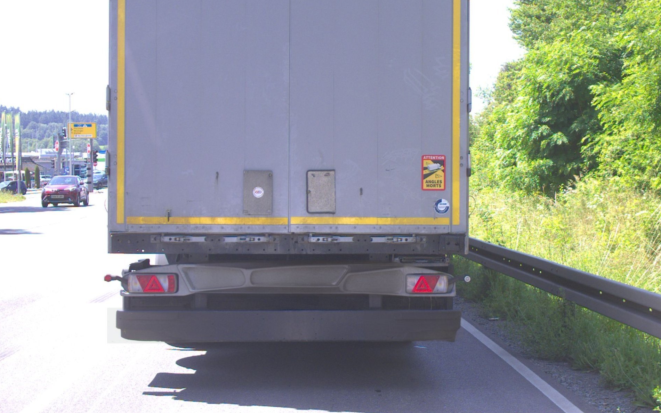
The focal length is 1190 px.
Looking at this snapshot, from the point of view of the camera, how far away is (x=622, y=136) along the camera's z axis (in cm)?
2436

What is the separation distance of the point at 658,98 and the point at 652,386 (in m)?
13.8

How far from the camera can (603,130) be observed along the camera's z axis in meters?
28.5

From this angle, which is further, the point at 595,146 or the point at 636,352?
the point at 595,146

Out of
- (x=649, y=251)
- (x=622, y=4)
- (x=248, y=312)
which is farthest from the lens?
(x=622, y=4)

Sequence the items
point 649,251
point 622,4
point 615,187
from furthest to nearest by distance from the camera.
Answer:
point 622,4 → point 615,187 → point 649,251

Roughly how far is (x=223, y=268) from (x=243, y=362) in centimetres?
83

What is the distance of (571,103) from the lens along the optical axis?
29086mm

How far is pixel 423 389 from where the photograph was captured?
8717mm

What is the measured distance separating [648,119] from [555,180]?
25.4 feet

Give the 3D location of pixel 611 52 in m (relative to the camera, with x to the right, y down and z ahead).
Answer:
(6.89, -3.74, 29.18)

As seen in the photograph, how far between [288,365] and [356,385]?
1.18m

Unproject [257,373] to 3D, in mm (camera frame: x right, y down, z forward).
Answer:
(-578, 1320, 9462)

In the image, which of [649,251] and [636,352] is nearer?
[636,352]

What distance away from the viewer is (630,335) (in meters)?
8.86

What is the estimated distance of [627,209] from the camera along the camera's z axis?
20266 millimetres

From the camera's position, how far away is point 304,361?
10.1 metres

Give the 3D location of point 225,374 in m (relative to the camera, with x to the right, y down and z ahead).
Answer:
(-0.83, 1.32, 9.41)

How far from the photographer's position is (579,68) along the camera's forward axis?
28647 mm

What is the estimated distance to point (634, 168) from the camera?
25.0m

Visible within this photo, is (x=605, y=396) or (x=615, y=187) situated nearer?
(x=605, y=396)

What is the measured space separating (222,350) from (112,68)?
3343mm

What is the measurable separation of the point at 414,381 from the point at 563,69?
2139 centimetres
